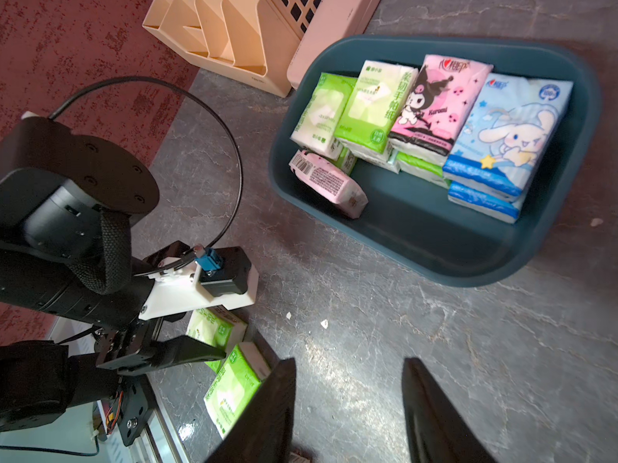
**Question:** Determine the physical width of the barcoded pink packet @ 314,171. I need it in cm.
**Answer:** 2.8 centimeters

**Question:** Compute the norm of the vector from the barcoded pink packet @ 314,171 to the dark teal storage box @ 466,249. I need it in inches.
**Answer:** 6.0 inches

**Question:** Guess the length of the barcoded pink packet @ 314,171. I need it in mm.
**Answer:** 86 millimeters

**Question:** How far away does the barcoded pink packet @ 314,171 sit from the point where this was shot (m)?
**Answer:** 0.250 meters

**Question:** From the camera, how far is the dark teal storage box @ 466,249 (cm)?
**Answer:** 22.1 centimeters

